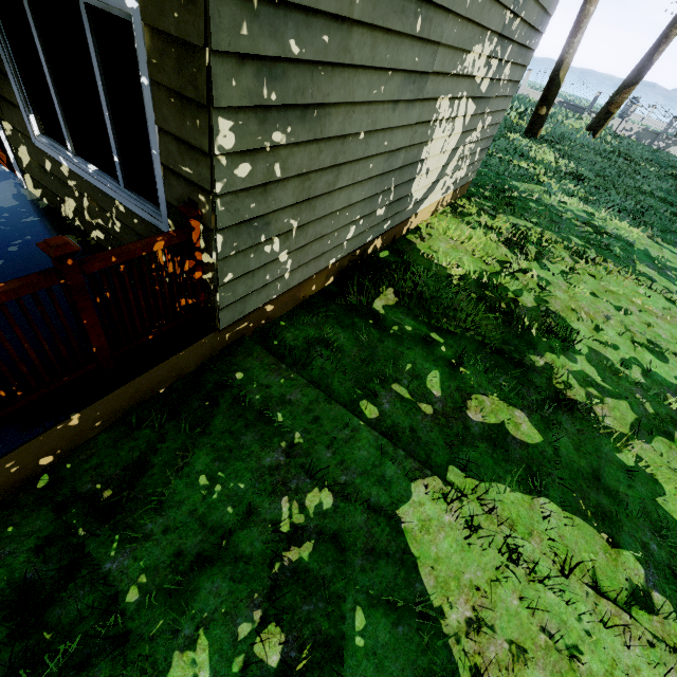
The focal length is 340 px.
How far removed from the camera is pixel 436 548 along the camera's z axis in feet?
8.30

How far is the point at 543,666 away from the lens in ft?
7.13

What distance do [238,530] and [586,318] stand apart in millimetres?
5941

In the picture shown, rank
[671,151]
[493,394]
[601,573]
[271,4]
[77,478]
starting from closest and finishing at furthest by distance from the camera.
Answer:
[271,4], [77,478], [601,573], [493,394], [671,151]

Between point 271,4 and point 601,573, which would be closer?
point 271,4

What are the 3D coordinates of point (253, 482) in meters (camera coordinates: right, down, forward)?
(-0.65, 1.10, 2.58)

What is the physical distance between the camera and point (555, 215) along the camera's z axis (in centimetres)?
911

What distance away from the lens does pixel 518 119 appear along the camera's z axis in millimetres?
20844

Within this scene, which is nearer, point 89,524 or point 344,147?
point 89,524

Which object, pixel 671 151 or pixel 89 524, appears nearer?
pixel 89 524

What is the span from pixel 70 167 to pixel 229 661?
4047mm

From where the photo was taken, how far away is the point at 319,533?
243 centimetres

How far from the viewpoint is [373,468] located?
2863 millimetres

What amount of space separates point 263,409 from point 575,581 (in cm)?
278

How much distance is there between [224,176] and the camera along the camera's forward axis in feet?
7.27

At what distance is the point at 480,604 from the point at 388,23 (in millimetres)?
4415

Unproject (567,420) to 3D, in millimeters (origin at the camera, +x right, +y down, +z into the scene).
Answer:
(2578, 923, 3811)

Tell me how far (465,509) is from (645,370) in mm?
4053

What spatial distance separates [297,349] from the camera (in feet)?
12.0

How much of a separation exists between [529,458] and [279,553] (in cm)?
251

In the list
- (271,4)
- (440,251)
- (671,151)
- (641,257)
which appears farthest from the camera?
(671,151)

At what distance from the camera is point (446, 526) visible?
8.72 feet

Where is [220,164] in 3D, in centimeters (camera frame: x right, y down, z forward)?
(-75, -110, 214)
